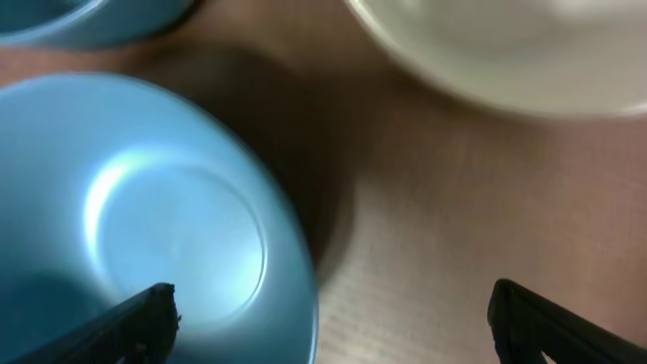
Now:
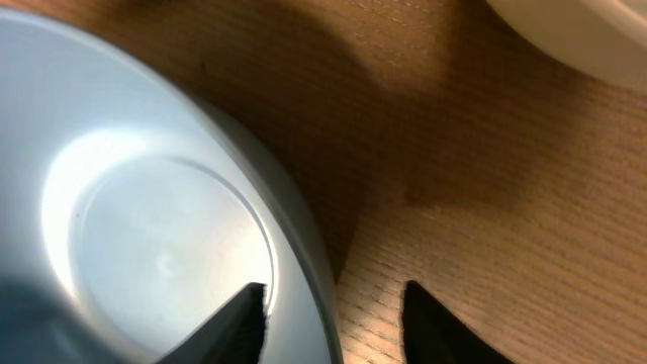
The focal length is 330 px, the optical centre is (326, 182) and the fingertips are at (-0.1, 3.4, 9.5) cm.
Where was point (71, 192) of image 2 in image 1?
[99, 199]
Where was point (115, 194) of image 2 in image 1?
[131, 196]
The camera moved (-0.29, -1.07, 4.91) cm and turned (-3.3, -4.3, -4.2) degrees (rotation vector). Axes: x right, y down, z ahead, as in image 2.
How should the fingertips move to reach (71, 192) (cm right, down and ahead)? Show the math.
Match in image 1: (99, 199)
Lens distortion: small
Without the rotation = (99, 199) rotated by (3.3, 4.3, 4.2) degrees = (134, 165)
Parallax in x = 134 - 71 = 63 px
Pixels from centre = 134 - 326 = -192 px
Depth = (focal length × move right - pixels from centre × move ahead) / parallax = (330 × (-0.29) - (-192) × 4.91) / 63 = (-95.7 - (-942.72)) / 63 = 847.02 / 63 = 13.4 cm
Right of the camera = (x - centre x) × depth / focal length = (71 - 326) × 13.4 / 330 = -10.4 cm
Down from the camera = (y - centre y) × depth / focal length = (192 - 182) × 13.4 / 330 = 0.4 cm
Offset = (right, down, depth) - fingertips = (-10.4, 0.4, 13.4) - (-0.1, 3.4, 9.5) = (-10.3, -3.0, 3.9) cm
Between the fingers? no
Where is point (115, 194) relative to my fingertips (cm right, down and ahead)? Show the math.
Match in image 1: (131, 196)
Lens distortion: small
Without the rotation = (131, 196) rotated by (3.3, 4.3, 4.2) degrees = (163, 164)
Parallax in x = 163 - 115 = 48 px
Pixels from centre = 163 - 326 = -163 px
Depth = (focal length × move right - pixels from centre × move ahead) / parallax = (330 × (-0.29) - (-163) × 4.91) / 48 = (-95.7 - (-800.33)) / 48 = 704.63 / 48 = 14.7 cm
Right of the camera = (x - centre x) × depth / focal length = (115 - 326) × 14.7 / 330 = -9.4 cm
Down from the camera = (y - centre y) × depth / focal length = (194 - 182) × 14.7 / 330 = 0.5 cm
Offset = (right, down, depth) - fingertips = (-9.4, 0.5, 14.7) - (-0.1, 3.4, 9.5) = (-9.3, -2.9, 5.2) cm
Between the fingers? no
